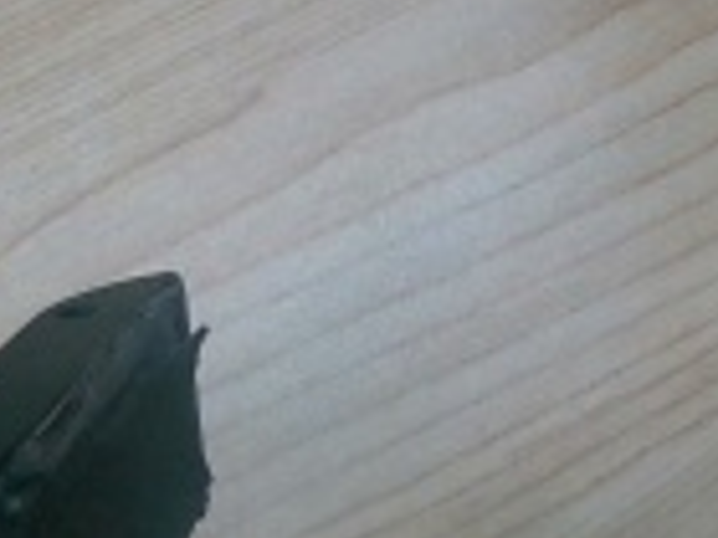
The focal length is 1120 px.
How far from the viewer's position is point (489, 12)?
19.5cm

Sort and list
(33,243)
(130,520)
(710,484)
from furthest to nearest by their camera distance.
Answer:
(33,243)
(710,484)
(130,520)

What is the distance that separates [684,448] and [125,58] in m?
0.11

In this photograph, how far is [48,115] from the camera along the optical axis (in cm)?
19.5

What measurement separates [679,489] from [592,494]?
1.3 centimetres

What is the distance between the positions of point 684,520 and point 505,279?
4.7 cm

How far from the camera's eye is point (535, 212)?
179 millimetres

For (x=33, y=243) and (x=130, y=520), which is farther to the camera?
(x=33, y=243)

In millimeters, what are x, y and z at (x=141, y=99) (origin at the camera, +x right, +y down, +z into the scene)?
(-35, -28, 194)

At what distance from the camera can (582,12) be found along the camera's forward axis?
19.4 cm

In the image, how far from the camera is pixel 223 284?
0.18 m

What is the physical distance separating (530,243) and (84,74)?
80 mm

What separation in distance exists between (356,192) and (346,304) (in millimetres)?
20

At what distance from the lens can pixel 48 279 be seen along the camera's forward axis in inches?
7.18

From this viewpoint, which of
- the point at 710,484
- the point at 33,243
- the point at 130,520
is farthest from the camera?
the point at 33,243

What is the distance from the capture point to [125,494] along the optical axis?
0.09 m

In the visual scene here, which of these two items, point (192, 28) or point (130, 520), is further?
point (192, 28)

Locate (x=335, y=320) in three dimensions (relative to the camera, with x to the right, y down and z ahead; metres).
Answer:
(-0.003, 0.008, 0.175)

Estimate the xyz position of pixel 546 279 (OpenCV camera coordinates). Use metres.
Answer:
(0.030, 0.002, 0.174)

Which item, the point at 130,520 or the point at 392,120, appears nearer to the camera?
the point at 130,520

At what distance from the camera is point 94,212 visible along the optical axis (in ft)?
0.61

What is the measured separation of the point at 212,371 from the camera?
174 millimetres
